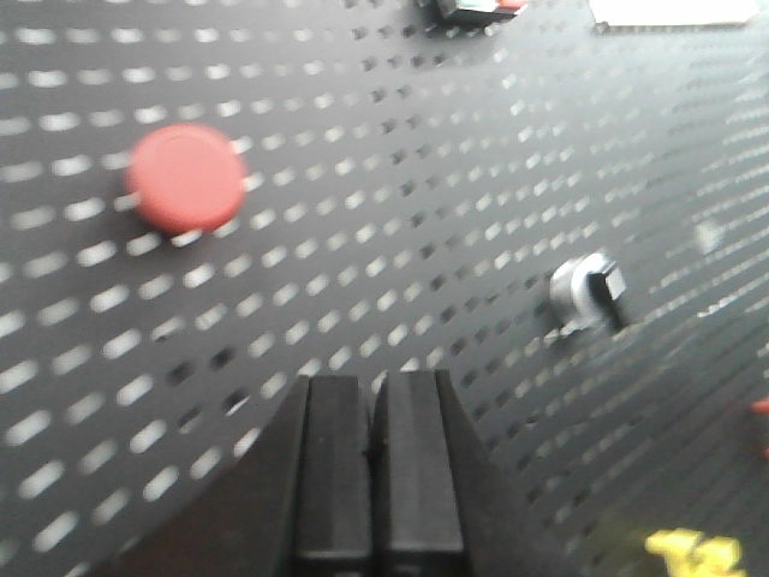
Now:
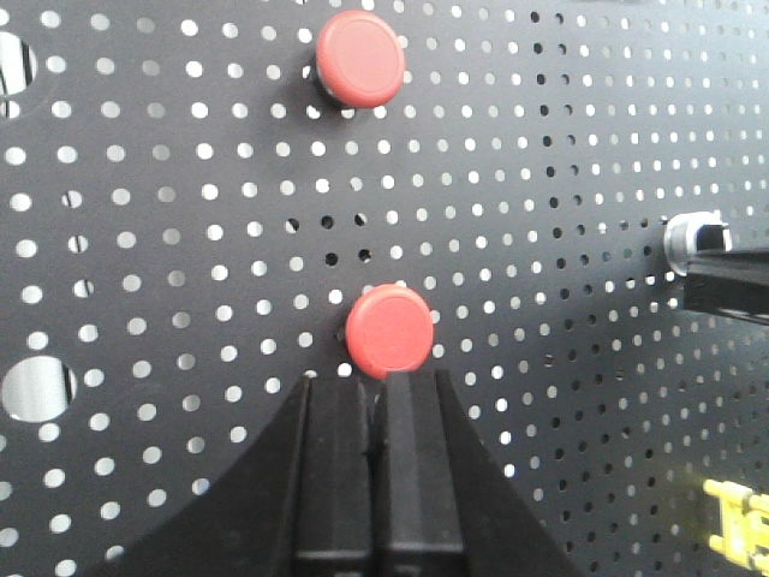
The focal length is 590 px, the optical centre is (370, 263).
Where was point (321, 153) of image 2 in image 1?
[157, 293]
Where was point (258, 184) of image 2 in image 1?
[82, 350]
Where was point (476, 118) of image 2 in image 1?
[336, 213]
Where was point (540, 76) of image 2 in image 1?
[394, 155]
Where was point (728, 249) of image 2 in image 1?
[616, 298]
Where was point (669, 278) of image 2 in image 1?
[567, 332]
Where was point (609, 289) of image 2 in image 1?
[510, 362]
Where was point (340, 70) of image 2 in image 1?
[160, 199]
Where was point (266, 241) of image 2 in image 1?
[105, 418]
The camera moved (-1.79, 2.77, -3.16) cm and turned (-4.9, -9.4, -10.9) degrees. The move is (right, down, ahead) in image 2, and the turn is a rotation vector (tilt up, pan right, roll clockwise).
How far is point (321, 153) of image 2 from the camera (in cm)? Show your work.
Same point in image 1: (157, 293)
Lens distortion: small
With the camera's turn undone = (157, 293) rotated by (4.9, 9.4, 10.9) degrees = (263, 212)
Disparity in y = 212 - 153 = 59 px
Pixels from centre = 212 - 263 = -51 px
Depth = (focal length * move down - pixels from centre * move ahead) / disparity = (590 * 2.77 - (-51) * (-3.16)) / 59 = (1634.3 - 161.16) / 59 = 1473.14 / 59 = 25.0 cm
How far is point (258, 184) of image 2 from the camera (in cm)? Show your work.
Same point in image 1: (82, 350)
Lens distortion: small
With the camera's turn undone = (82, 350) rotated by (4.9, 9.4, 10.9) degrees = (189, 252)
Disparity in x = 189 - 258 = -69 px
Pixels from centre = 189 - 370 = -181 px
Depth = (focal length * move right - pixels from centre * move ahead) / disparity = (590 * (-1.79) - (-181) * (-3.16)) / (-69) = (-1056.1 - 571.96) / (-69) = -1628.06 / (-69) = 23.6 cm
